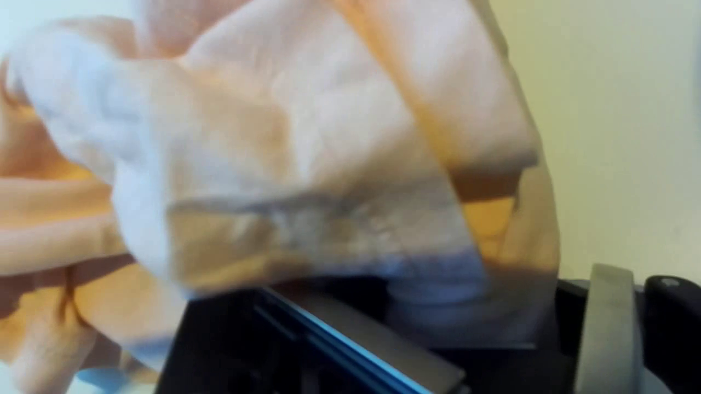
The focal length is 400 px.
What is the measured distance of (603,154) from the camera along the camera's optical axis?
0.142m

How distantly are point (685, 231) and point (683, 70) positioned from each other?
0.056 meters

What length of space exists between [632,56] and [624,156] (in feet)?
0.121

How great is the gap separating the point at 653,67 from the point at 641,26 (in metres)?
0.016

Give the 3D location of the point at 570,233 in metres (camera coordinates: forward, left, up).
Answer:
(0.142, -0.077, -0.012)

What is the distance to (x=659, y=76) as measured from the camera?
14.3cm

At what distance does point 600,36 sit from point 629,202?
0.200 ft

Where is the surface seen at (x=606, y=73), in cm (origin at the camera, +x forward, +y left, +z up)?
(14.5, -9.2, 4.6)

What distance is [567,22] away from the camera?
149mm

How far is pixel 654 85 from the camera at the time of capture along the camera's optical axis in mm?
143

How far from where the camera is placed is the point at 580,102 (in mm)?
145

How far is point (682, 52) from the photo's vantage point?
0.142 meters

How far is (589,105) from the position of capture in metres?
0.144

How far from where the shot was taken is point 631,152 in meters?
0.142

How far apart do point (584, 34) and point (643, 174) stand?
0.055 m

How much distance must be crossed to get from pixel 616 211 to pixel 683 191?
2.2cm

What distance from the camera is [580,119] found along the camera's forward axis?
0.144 metres

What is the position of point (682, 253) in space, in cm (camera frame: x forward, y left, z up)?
(13.8, -11.3, -1.9)
